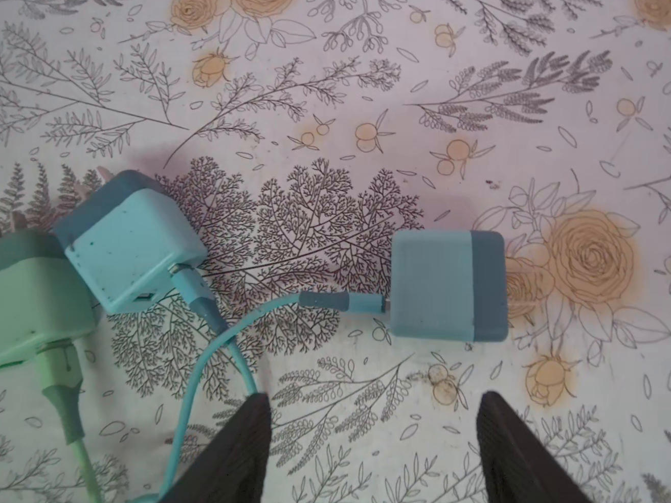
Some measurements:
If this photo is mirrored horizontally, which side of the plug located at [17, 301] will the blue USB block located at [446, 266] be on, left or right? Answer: left
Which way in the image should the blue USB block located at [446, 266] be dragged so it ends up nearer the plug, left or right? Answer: left
